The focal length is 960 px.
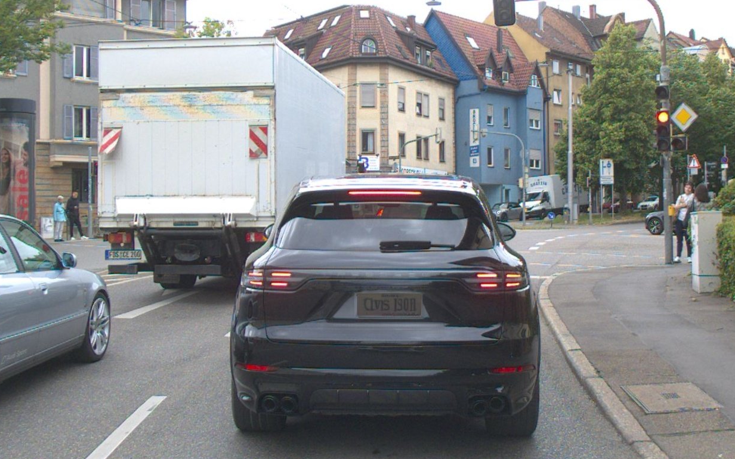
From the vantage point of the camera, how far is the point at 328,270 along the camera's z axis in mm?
5786

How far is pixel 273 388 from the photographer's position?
559 centimetres

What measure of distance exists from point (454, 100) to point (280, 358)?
74356 mm

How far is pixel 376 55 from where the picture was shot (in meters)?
68.9

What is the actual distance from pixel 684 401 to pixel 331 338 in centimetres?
285

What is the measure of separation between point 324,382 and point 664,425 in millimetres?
2397

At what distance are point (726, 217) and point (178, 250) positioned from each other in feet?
24.4

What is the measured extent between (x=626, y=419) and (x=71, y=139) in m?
49.7

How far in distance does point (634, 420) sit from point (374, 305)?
217cm

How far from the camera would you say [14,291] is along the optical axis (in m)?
6.88

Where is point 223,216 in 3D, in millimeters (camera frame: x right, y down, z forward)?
(-1957, -173, 13097)

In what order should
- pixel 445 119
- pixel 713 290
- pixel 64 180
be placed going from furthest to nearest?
pixel 445 119 → pixel 64 180 → pixel 713 290

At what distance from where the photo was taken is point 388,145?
69.1m

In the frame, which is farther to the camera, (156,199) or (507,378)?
(156,199)

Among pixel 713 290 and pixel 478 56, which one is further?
pixel 478 56

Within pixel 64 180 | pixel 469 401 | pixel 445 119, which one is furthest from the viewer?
pixel 445 119

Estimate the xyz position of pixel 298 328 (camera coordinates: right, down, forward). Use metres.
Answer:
(-0.40, 0.54, 5.60)

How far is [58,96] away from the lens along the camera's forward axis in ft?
172

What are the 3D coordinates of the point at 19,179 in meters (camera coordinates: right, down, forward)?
(-12.14, -1.68, 33.70)

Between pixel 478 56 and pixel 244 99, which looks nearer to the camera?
pixel 244 99

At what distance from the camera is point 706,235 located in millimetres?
12933

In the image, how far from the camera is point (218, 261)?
1555 cm

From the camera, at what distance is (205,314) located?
12473mm
